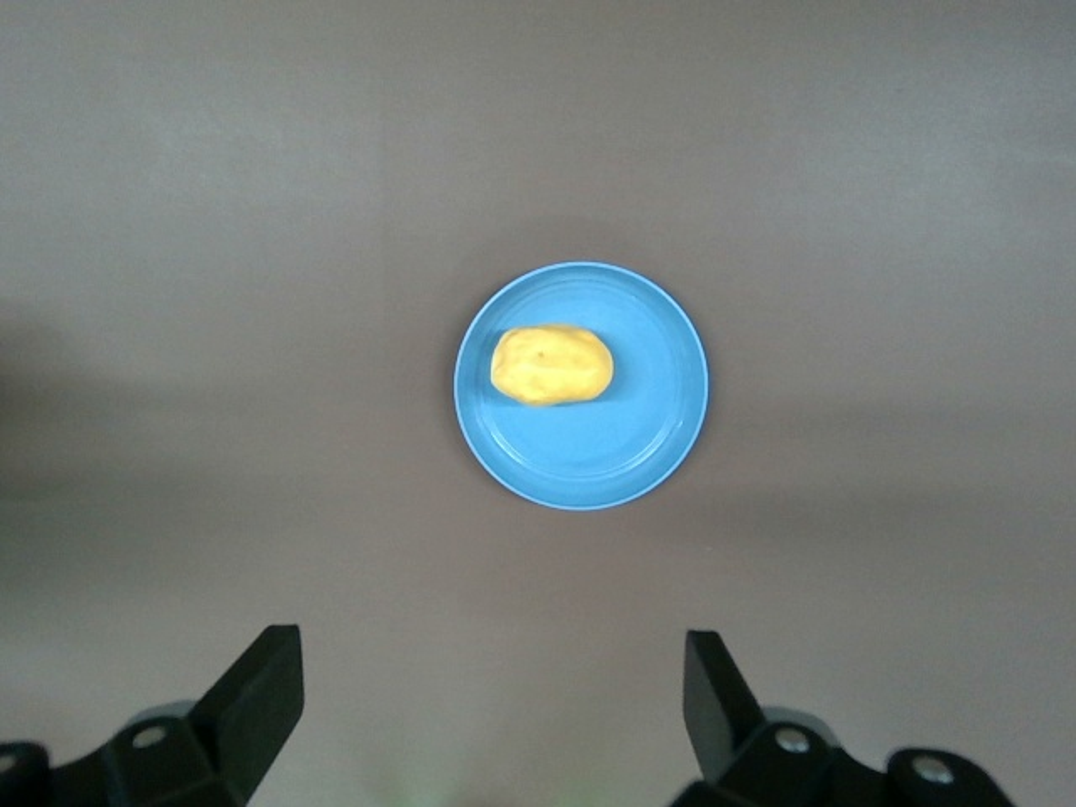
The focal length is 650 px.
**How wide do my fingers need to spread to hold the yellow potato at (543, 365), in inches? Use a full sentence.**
Width-wise, the yellow potato at (543, 365) comes in at 2.3in.

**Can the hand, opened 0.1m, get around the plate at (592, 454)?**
Nope

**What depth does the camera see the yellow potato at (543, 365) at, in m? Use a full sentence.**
The yellow potato at (543, 365) sits 0.474m from the camera.

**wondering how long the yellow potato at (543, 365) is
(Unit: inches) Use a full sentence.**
The real-world length of the yellow potato at (543, 365) comes to approximately 3.6in.

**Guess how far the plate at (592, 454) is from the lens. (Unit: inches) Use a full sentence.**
The depth of the plate at (592, 454) is 21.5in.

